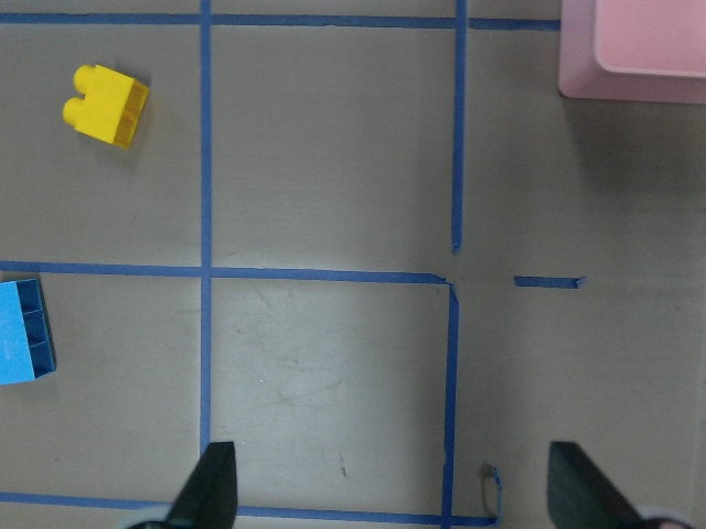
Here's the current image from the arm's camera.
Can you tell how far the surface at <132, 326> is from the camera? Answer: 19.7 in
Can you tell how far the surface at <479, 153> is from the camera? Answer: 19.0 in
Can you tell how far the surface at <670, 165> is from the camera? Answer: 18.9 in
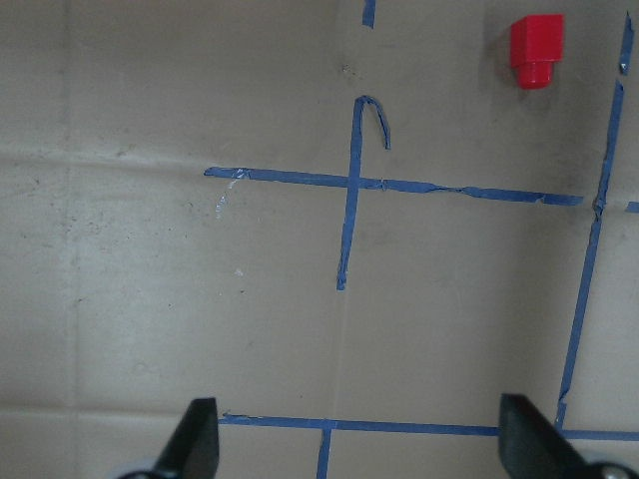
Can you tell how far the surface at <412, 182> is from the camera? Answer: 16.8 in
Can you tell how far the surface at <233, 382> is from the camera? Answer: 17.7 in
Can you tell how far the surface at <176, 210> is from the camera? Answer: 16.5 in
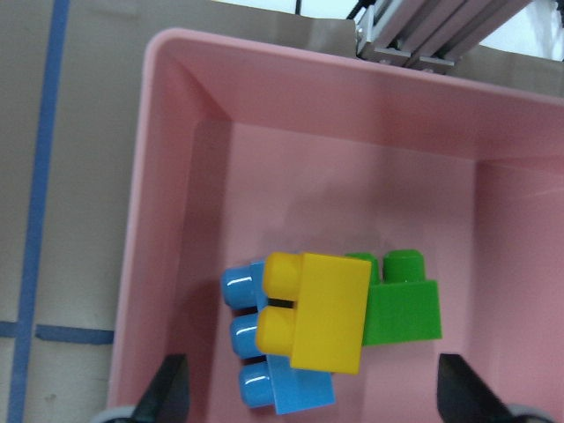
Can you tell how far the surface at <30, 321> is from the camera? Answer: 10.9 in
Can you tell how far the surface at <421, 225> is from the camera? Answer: 12.2 in
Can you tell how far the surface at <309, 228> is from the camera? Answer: 11.8 in
